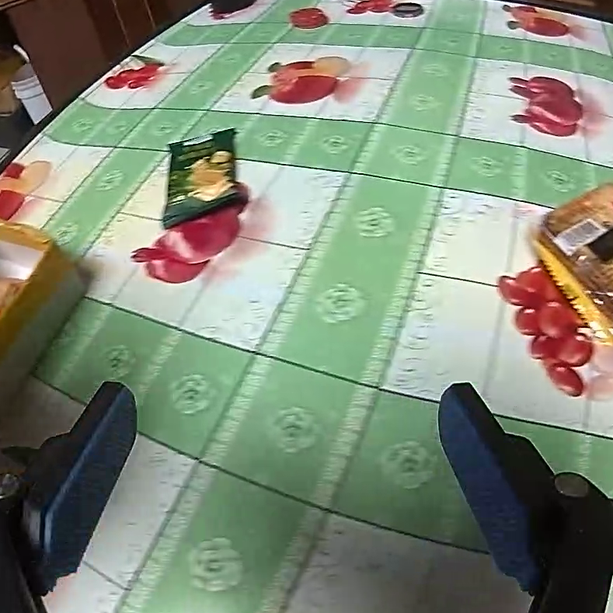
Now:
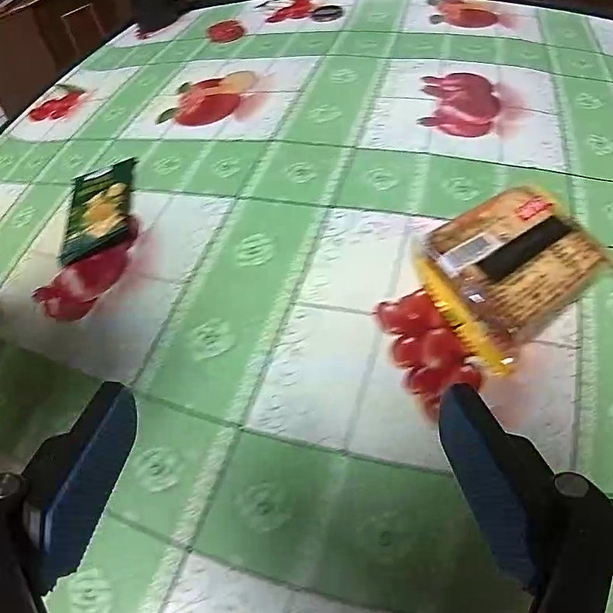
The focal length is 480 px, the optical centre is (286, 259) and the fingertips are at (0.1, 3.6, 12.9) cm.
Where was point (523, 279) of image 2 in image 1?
out of view
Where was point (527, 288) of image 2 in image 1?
out of view
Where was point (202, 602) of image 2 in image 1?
[343, 564]
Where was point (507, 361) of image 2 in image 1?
out of view
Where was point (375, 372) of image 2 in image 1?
[502, 338]
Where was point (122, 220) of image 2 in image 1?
[231, 186]
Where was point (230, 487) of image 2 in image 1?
[371, 446]
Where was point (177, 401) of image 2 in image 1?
[310, 362]
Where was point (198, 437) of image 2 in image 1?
[335, 397]
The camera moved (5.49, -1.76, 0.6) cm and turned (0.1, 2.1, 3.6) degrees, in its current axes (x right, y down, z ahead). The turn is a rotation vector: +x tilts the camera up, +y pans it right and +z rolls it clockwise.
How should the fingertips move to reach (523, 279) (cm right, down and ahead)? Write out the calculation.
Same point in image 1: out of view, so can't triangulate
Estimated depth ≈ 19.1 cm
Right of the camera ≈ 10.3 cm
Down from the camera ≈ 0.9 cm
From the fingertips = (right, down, depth) - fingertips = (10.3, 0.9, 19.1) - (0.1, 3.6, 12.9) = (10.2, -2.7, 6.2) cm
Would the fingertips close on that exact spot? no
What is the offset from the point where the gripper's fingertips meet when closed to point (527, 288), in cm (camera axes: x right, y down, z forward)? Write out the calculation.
Same point in image 1: out of view, so can't triangulate
Estimated depth ≈ 18.8 cm
Right of the camera ≈ 10.4 cm
Down from the camera ≈ 1.2 cm
From the fingertips = (right, down, depth) - fingertips = (10.4, 1.2, 18.8) - (0.1, 3.6, 12.9) = (10.3, -2.4, 5.9) cm
Would the fingertips close on that exact spot? no
